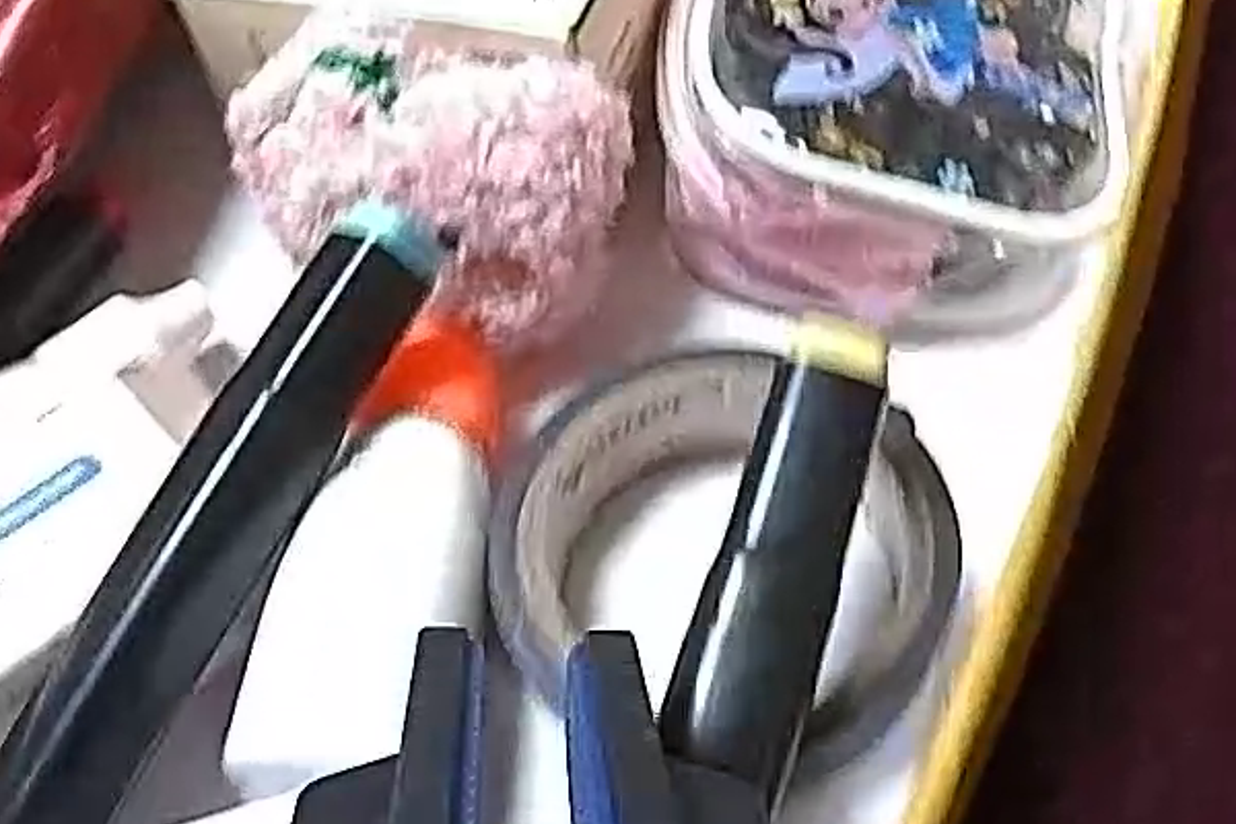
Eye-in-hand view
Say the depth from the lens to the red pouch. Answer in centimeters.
18.3 cm
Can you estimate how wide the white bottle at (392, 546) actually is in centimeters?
2.5 cm
